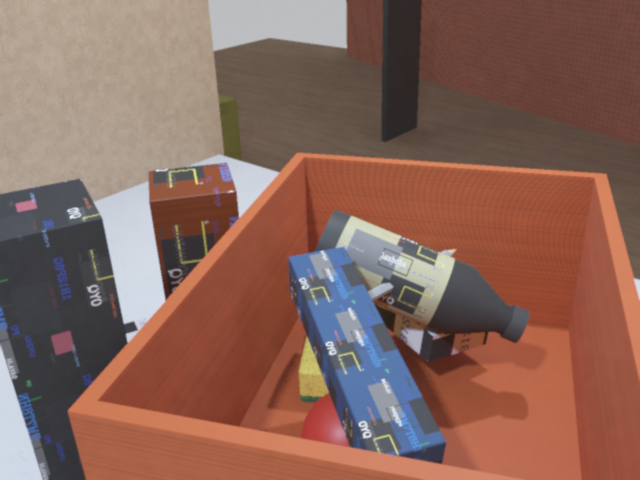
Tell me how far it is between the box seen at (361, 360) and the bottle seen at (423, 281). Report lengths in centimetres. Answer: Approx. 13.3cm
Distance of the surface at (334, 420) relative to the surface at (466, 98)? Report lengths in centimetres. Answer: Approx. 420.2cm
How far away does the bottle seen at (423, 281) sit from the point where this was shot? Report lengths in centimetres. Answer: Approx. 54.0cm
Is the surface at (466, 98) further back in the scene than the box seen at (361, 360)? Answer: Yes
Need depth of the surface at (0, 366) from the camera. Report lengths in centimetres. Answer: Approx. 65.7cm
